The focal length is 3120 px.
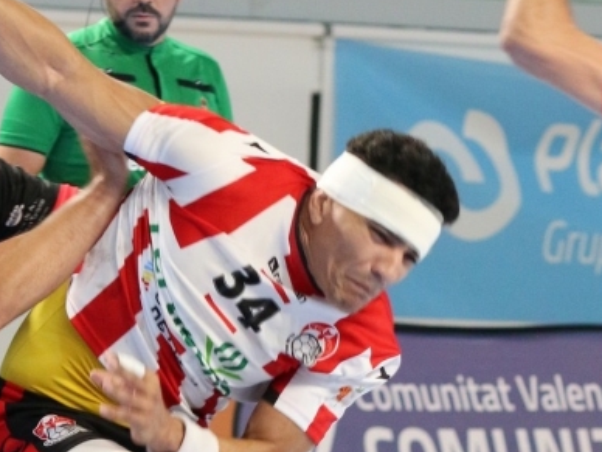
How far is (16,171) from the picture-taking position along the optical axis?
318 inches

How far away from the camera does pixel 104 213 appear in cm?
708

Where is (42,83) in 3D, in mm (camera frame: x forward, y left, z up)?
(7001, 581, 321)

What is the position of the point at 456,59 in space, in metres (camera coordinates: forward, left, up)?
(13.12, -0.65, 0.70)

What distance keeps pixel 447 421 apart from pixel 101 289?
18.5 feet

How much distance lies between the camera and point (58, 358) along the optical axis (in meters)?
7.49

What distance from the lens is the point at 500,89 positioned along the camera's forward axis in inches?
520

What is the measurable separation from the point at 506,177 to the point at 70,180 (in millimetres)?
3485

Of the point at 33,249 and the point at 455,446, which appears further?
the point at 455,446

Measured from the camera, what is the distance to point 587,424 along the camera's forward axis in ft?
43.8

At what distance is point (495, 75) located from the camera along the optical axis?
43.3ft

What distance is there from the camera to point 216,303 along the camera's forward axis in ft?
23.8

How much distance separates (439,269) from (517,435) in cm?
80

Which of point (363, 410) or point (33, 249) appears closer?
point (33, 249)

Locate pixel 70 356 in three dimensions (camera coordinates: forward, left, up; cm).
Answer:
(748, 55, -31)

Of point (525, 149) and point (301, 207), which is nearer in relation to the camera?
point (301, 207)

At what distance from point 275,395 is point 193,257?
0.46 m

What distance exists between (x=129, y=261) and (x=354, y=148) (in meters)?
0.66

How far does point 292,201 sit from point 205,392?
58 centimetres

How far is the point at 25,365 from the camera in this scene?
24.7 feet

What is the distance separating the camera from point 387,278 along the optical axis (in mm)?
7025
